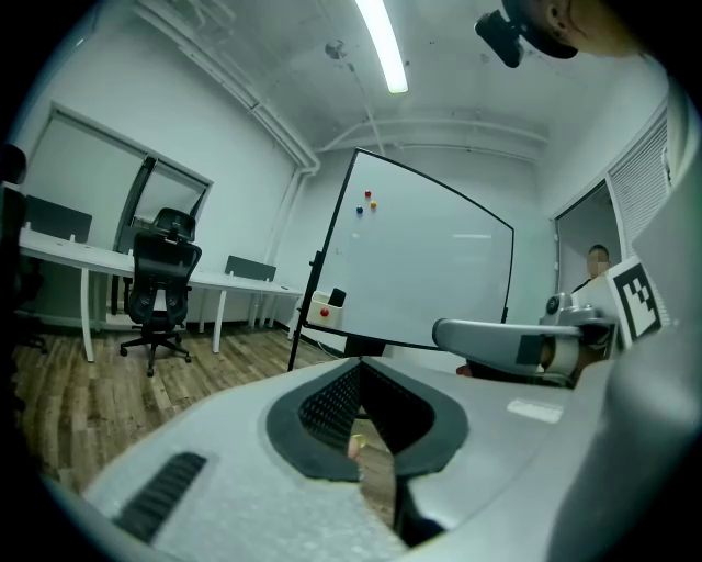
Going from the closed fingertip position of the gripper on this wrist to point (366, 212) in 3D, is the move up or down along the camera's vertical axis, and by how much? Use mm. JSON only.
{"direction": "up", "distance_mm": 360}

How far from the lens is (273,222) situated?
7.762 feet

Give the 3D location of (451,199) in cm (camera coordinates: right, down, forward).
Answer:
(54.4, -45.3, 79.8)

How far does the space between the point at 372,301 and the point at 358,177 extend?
58.5cm

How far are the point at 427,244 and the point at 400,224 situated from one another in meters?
0.165

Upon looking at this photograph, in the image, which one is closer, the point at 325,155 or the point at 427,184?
the point at 427,184

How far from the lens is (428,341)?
30.75 inches

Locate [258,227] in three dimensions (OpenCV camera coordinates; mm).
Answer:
(-1391, -759, 2152)

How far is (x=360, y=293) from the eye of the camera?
0.716 meters

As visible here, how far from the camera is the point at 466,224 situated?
81.6 centimetres

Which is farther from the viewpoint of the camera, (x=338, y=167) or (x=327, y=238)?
(x=338, y=167)

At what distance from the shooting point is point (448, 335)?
94 millimetres

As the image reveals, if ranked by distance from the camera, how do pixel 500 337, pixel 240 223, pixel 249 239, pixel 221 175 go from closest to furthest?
pixel 500 337 < pixel 221 175 < pixel 240 223 < pixel 249 239

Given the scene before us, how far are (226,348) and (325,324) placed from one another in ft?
5.750

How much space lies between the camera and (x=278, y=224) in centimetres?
238.8

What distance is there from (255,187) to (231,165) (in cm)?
43.5

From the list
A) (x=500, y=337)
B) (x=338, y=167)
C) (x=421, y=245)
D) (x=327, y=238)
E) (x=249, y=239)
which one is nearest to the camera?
(x=500, y=337)

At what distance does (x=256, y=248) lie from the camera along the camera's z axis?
220.6 centimetres

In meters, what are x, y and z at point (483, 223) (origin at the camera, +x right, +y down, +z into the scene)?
(0.794, -0.350, 0.843)

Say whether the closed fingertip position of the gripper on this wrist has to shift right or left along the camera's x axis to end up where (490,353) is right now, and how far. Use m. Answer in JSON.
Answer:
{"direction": "right", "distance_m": 0.070}

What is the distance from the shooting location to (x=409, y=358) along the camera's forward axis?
72.94 inches

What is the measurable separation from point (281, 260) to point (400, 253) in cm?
233.5

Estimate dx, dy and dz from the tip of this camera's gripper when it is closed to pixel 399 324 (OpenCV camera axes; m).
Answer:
(0.206, 0.156, 0.640)

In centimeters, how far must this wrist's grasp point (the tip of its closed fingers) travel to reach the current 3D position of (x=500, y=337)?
8.6

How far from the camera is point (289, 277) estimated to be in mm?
2539

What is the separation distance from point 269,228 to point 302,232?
20.25 inches

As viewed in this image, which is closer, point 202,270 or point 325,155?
point 202,270
